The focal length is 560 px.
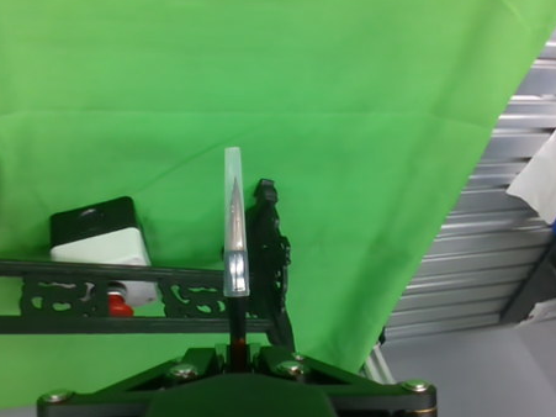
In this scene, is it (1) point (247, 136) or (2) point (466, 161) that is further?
(2) point (466, 161)

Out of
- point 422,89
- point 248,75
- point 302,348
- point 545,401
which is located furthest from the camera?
point 545,401

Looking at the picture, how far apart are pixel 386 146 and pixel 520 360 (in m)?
0.787

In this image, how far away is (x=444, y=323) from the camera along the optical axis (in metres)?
0.858

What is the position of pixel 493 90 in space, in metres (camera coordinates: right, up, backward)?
(0.188, 0.103, -0.498)

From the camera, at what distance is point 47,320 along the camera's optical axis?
0.370 meters

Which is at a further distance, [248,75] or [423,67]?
[423,67]

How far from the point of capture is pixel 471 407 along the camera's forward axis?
1.033 metres

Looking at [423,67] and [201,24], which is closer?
[201,24]

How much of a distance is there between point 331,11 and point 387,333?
0.550 metres

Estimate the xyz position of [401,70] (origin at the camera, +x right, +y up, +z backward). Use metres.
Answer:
(0.101, 0.113, -0.462)

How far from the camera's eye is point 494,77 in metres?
0.490

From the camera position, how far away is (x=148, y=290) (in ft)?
1.521

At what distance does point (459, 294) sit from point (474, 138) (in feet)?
1.099

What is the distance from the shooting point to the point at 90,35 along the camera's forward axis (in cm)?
35.7

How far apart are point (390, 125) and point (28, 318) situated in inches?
13.20

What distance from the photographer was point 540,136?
0.589 metres

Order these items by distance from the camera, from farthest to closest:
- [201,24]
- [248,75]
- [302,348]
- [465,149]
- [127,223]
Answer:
[302,348], [465,149], [127,223], [248,75], [201,24]

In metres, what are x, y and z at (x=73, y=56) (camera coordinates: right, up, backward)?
(-0.136, 0.101, -0.364)

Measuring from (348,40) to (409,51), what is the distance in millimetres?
58

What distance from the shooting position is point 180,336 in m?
0.660

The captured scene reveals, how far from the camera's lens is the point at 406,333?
0.846m

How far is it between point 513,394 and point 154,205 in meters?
0.876
